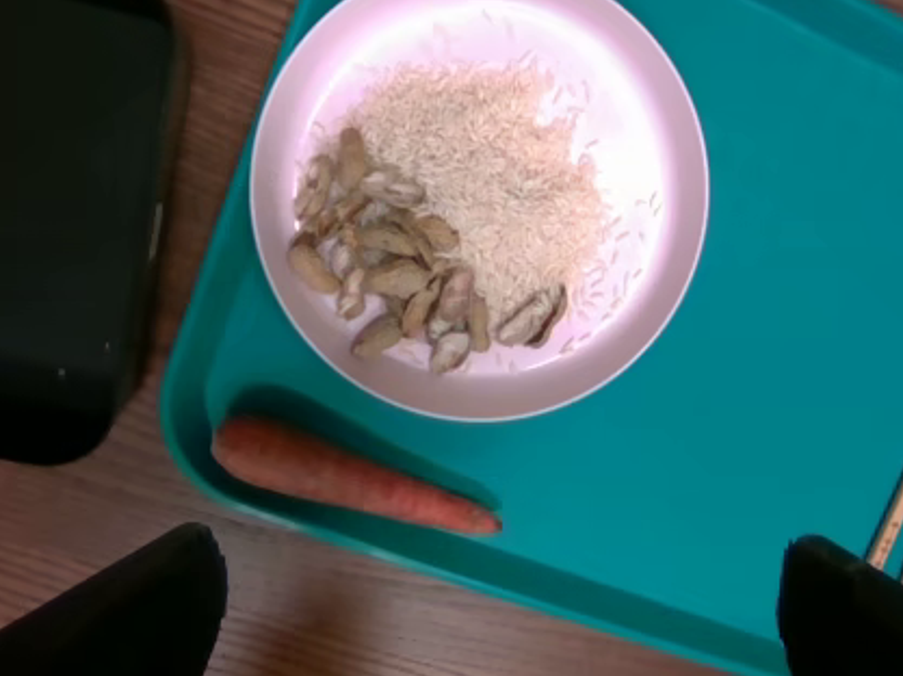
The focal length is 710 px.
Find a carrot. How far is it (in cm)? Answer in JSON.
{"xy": [269, 453], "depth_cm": 28.5}
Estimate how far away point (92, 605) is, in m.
0.069
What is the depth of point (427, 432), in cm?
31.8
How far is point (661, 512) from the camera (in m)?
0.337
